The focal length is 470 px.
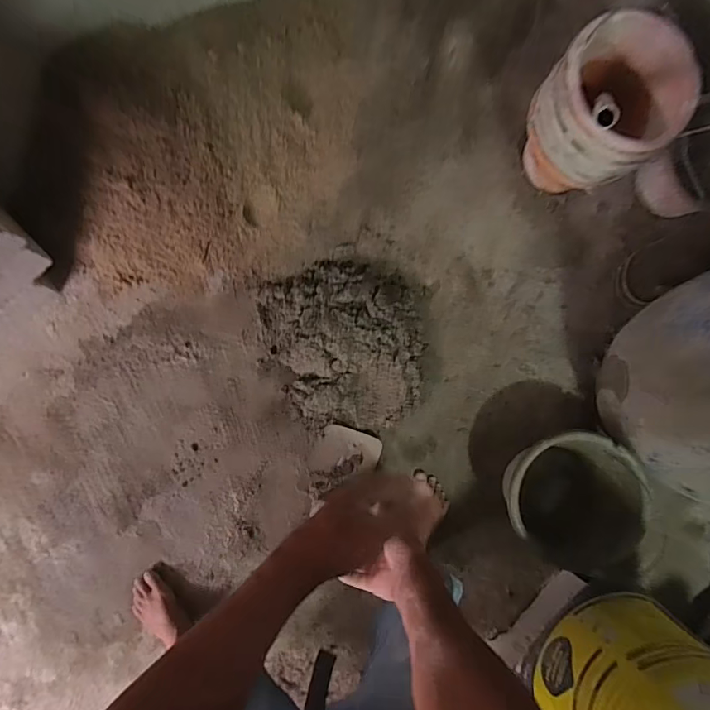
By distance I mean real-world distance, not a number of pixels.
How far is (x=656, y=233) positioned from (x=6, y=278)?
142.2 cm

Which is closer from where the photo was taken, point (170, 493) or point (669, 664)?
point (669, 664)

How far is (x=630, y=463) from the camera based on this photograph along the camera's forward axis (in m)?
0.945

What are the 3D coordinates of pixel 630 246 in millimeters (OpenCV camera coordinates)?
(663, -256, 1165)

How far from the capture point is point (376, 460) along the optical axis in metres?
1.090

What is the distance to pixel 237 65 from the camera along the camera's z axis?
3.541 feet

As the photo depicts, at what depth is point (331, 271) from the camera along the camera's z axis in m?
1.107

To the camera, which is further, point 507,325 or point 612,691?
point 507,325

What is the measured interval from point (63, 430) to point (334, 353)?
25.93 inches

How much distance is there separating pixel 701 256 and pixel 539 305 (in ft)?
1.305

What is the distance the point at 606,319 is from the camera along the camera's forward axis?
1.146 m

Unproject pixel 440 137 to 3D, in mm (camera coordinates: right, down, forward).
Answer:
(206, -516, 1188)

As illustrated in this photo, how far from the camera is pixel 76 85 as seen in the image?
0.965 metres

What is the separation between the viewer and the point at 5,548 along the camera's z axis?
105.0 centimetres

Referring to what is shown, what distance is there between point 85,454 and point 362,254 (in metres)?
0.802

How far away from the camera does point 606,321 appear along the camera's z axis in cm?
114.5

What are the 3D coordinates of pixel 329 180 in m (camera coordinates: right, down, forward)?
(-0.060, -0.408, 1.164)

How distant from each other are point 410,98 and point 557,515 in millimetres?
1035

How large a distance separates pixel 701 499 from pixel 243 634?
0.921 meters

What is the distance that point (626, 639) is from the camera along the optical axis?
0.769 metres

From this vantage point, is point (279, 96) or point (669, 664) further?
point (279, 96)
